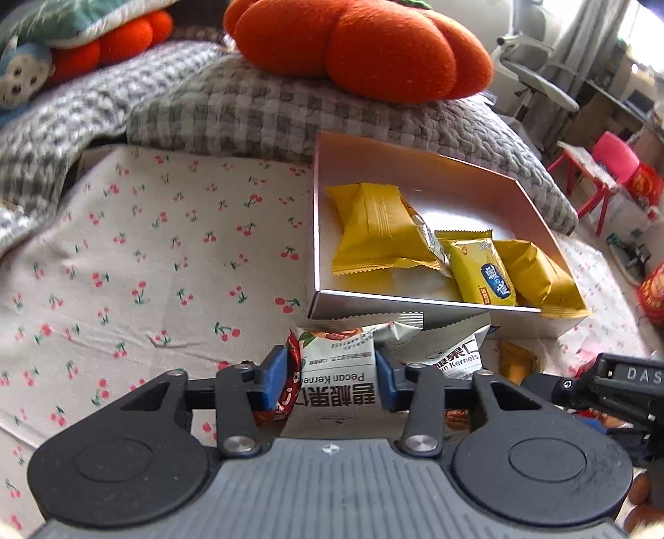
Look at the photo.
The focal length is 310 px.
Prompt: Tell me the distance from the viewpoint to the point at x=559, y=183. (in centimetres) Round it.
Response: It's about 133 centimetres away.

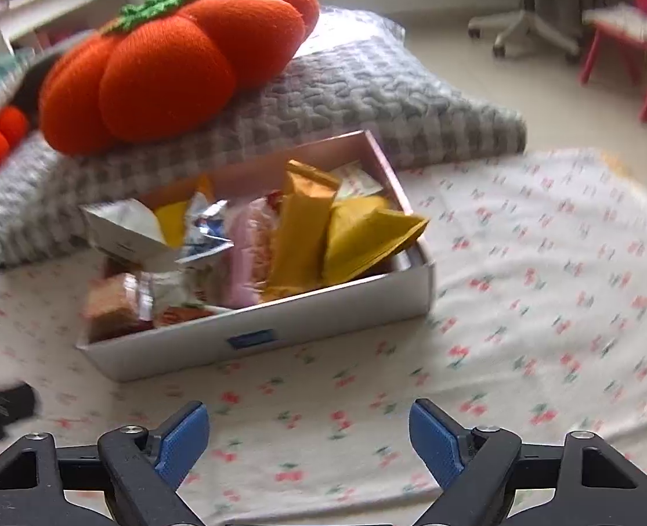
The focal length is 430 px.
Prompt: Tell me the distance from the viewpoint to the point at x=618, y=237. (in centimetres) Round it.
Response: It's about 31 centimetres away.

